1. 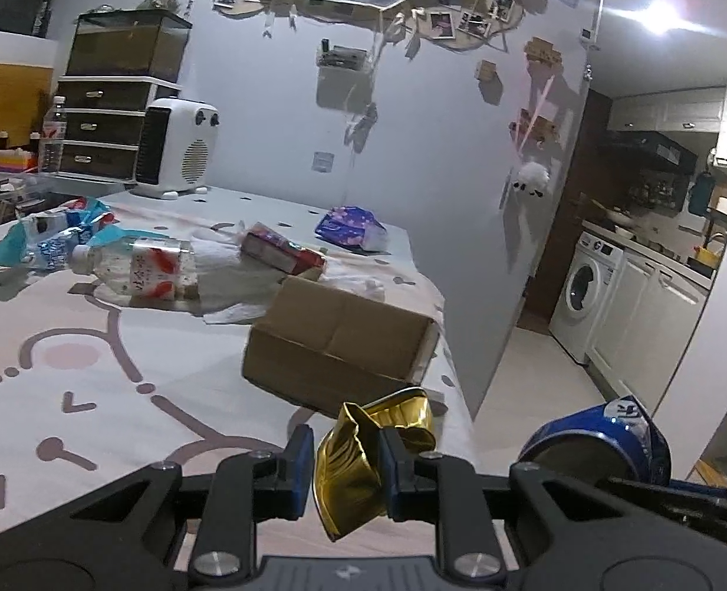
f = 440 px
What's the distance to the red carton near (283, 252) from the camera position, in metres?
~0.444 metres.
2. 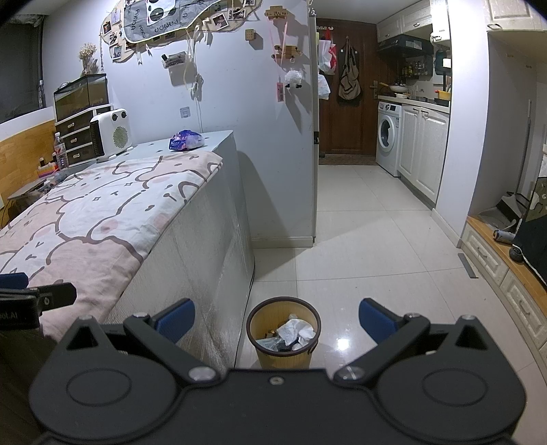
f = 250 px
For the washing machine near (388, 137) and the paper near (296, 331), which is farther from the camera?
The washing machine.
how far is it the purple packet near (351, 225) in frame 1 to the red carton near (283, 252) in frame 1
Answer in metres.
~0.402 metres.
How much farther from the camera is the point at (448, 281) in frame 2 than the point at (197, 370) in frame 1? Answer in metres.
0.913 metres.
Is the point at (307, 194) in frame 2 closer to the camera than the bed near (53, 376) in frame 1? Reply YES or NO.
NO.
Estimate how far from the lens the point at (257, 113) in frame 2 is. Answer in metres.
~1.189 metres.
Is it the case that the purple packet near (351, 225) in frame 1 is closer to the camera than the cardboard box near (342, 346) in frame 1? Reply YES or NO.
NO.
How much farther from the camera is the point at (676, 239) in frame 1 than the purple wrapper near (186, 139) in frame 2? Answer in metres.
1.647 metres.
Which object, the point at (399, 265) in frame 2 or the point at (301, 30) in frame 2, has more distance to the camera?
The point at (399, 265) in frame 2.
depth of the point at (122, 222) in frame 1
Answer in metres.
~0.665 metres.
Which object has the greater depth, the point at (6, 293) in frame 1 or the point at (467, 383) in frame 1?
The point at (467, 383) in frame 1.
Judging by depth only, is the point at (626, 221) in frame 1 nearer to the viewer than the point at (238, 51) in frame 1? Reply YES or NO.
NO.
